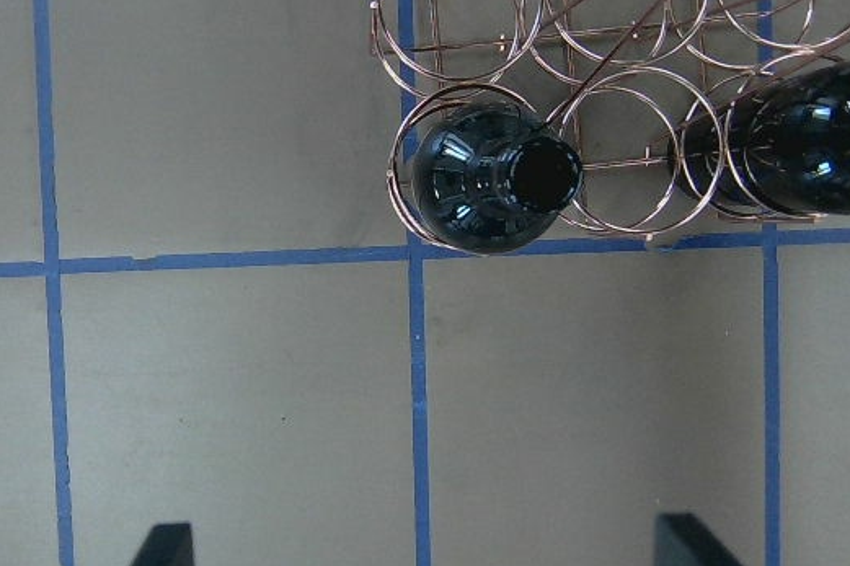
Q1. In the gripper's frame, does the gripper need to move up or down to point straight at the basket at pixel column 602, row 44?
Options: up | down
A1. up

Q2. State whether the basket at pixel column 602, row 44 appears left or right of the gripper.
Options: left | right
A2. right

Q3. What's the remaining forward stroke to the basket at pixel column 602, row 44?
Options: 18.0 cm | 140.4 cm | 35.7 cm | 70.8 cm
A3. 35.7 cm

